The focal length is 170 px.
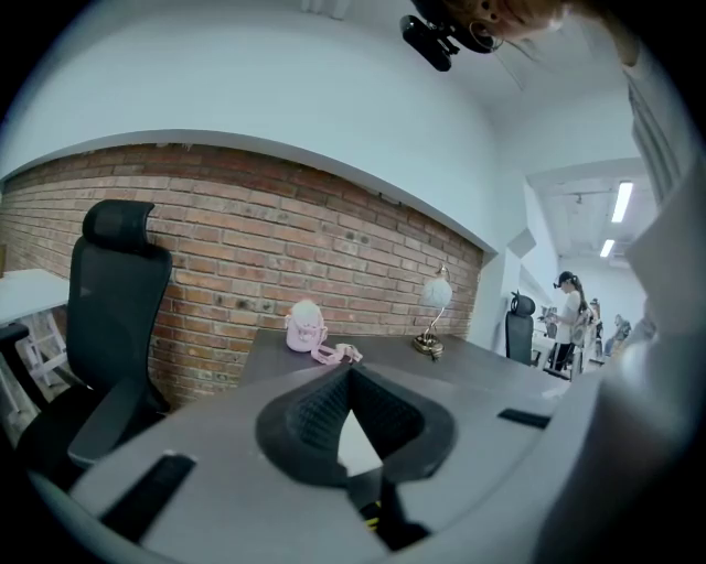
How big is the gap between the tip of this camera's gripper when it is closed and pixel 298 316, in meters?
0.411

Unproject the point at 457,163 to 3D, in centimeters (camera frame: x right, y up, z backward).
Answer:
(61.5, 68.9, -75.4)

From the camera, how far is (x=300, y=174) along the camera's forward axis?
23.32 inches

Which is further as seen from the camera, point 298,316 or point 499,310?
point 499,310

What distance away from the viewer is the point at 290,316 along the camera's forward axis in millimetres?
486

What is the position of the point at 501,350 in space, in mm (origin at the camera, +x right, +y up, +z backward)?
(1215, -567, -1022)

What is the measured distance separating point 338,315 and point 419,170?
2.498ft

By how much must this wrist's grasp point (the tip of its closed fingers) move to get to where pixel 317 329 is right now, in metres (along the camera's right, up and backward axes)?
(-0.116, -0.099, -0.392)

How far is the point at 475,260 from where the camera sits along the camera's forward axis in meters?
1.096

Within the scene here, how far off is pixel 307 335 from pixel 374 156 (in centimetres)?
69.4

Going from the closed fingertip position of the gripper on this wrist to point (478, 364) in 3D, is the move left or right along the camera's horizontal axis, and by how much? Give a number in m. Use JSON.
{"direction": "right", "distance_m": 0.568}

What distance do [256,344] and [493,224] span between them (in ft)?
5.058

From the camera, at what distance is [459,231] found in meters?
0.884

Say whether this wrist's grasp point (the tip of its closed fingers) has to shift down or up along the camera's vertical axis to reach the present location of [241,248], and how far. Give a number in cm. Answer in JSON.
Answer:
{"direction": "up", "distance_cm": 17.6}

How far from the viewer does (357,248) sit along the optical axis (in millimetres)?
721

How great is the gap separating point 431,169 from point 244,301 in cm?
102.0

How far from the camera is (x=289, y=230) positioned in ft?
1.985

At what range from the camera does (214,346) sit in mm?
526

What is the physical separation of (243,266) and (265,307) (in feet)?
0.589

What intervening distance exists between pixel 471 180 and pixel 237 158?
49.34 inches

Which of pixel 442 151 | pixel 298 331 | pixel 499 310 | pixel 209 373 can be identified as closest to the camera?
pixel 298 331

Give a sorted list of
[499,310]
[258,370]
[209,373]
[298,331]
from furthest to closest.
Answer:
[499,310] > [209,373] > [298,331] > [258,370]

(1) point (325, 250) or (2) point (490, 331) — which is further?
(2) point (490, 331)

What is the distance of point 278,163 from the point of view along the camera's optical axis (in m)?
0.552

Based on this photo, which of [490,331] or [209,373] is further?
[490,331]

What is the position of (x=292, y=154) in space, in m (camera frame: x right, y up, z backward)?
(-0.212, 0.458, -0.496)

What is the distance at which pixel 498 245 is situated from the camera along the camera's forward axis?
0.997 m
